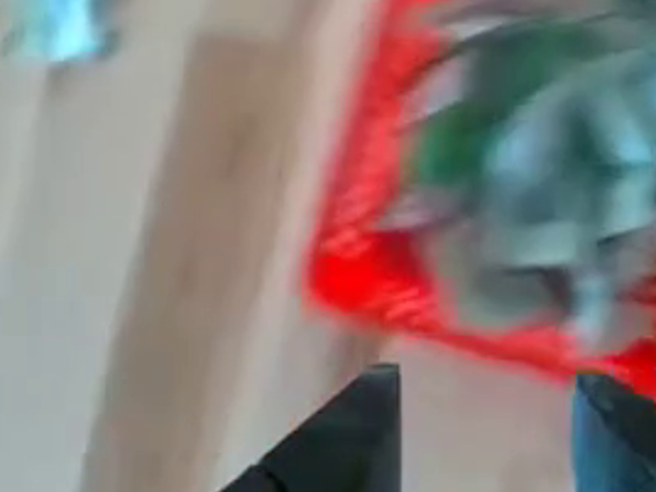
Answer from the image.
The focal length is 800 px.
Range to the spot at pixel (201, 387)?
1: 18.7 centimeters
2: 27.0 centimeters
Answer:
2
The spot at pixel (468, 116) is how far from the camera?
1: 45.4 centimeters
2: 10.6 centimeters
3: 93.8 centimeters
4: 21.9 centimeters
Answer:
4
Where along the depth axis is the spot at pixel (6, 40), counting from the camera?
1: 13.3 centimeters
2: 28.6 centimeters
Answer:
2
